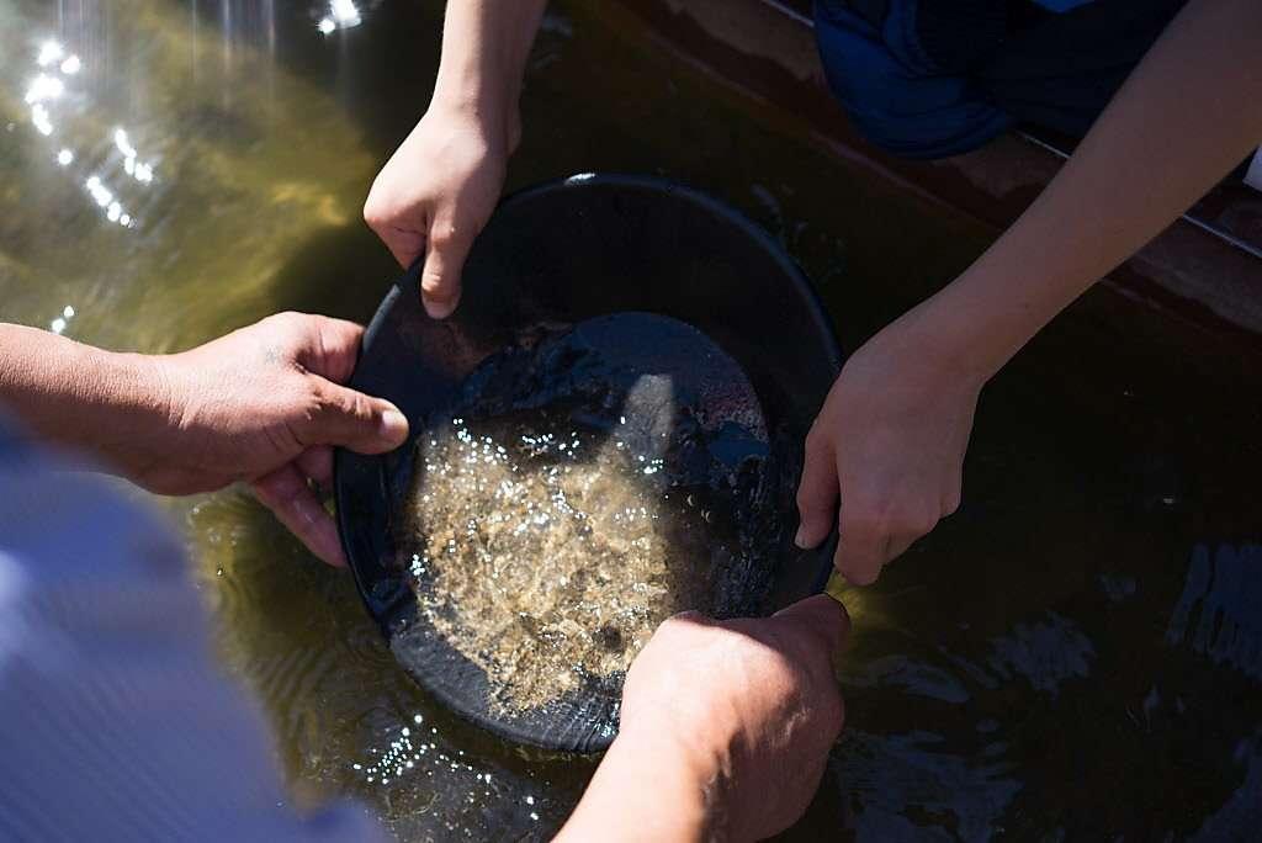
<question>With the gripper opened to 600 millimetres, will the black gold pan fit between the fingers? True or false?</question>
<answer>true</answer>
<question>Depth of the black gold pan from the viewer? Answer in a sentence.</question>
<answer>The distance between the lens and the black gold pan is 1192 millimetres.</answer>
